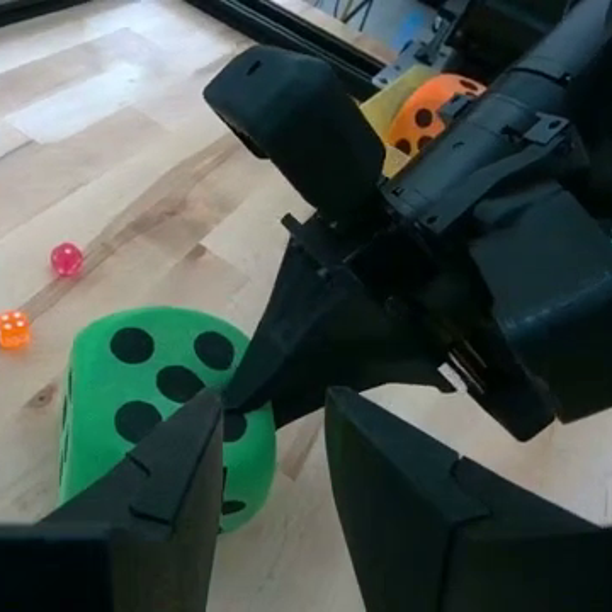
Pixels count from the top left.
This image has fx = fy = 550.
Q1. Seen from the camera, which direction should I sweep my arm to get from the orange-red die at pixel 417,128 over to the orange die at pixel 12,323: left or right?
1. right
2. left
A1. 2

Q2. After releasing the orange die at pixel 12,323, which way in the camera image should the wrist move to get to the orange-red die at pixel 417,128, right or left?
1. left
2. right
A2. 2

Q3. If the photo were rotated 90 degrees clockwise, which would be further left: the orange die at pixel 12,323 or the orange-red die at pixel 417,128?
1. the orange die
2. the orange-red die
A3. 1

